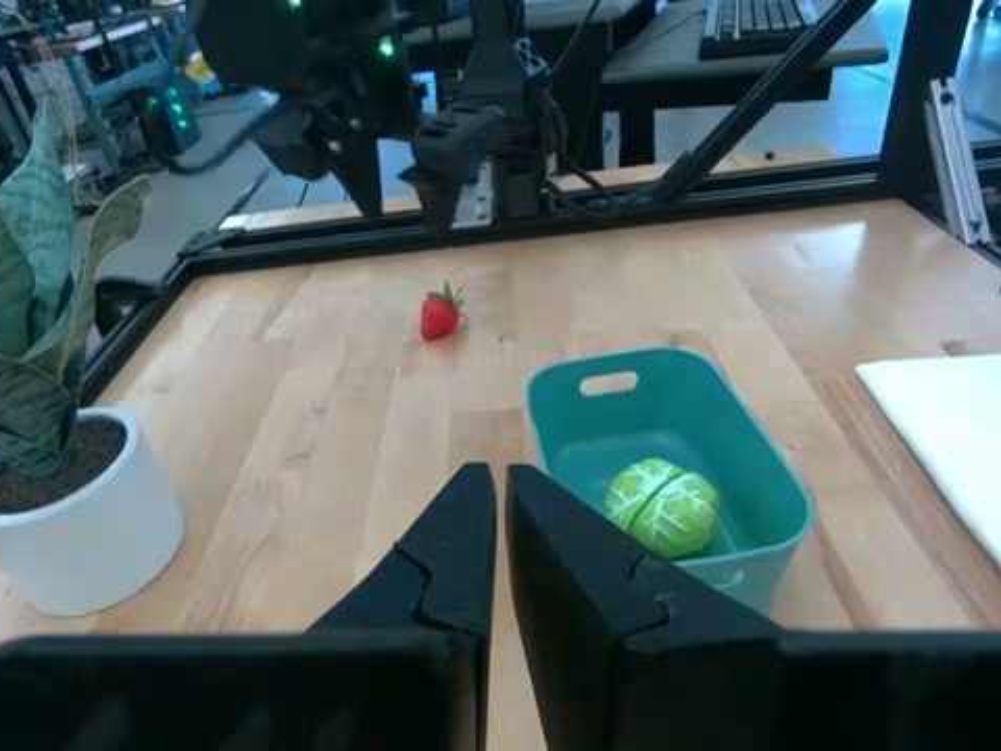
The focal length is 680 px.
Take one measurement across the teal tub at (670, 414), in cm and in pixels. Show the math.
Real span ≈ 16.1 cm
Edge pixels: (549, 367), (803, 535)
Apparent span = √((803 − 549)² + (535 − 367)²) = 305 px
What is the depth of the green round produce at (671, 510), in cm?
30.7
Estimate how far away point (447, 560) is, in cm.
7.2
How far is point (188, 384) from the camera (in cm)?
55.3
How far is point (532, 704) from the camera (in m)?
0.288
